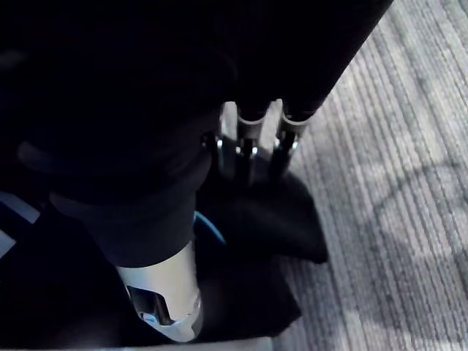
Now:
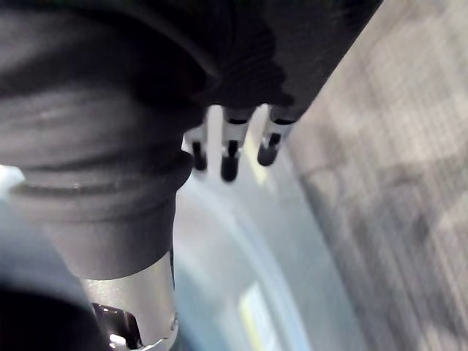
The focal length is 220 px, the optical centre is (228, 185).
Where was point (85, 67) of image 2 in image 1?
on the gripper
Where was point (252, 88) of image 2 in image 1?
on the gripper
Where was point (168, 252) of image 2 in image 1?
on the gripper
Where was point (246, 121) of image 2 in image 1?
on the gripper
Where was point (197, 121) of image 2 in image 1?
on the gripper
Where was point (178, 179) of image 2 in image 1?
on the gripper
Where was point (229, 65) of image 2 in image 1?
on the gripper
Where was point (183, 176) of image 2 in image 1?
on the gripper
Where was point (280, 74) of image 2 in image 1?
on the gripper
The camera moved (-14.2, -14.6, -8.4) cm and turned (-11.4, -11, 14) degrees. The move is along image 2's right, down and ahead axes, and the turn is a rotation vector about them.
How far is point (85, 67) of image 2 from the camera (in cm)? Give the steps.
In image 1: it moves with the camera, so can't triangulate
Depth ≈ 4.0 cm
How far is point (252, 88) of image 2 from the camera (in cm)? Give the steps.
In image 1: it moves with the camera, so can't triangulate
Depth ≈ 7.2 cm
